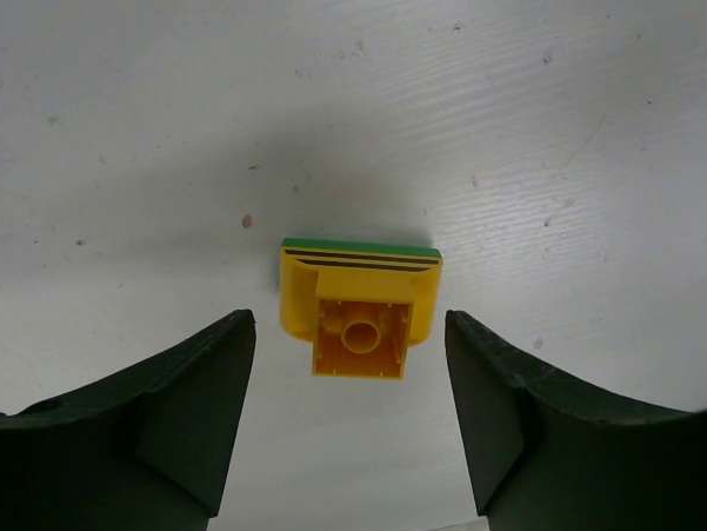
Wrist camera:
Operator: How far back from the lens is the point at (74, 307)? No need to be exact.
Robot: 8 in.
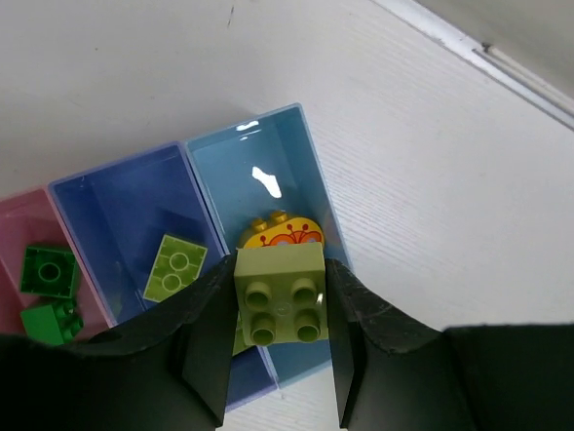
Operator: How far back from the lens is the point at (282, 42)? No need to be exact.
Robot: 12 in.
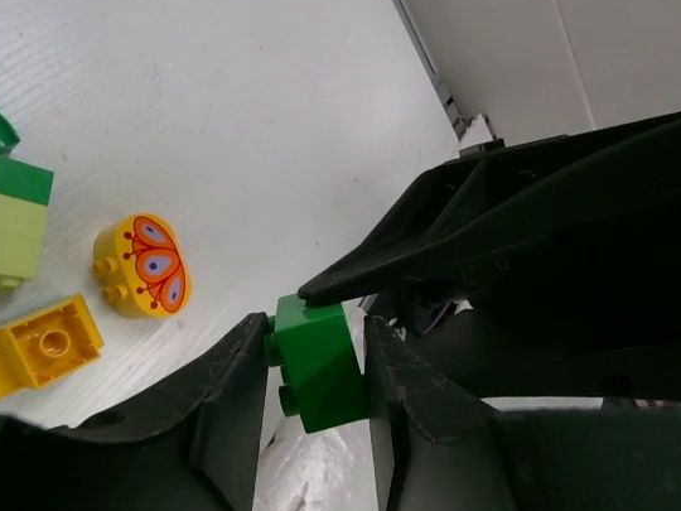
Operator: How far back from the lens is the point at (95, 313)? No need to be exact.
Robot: 11 in.
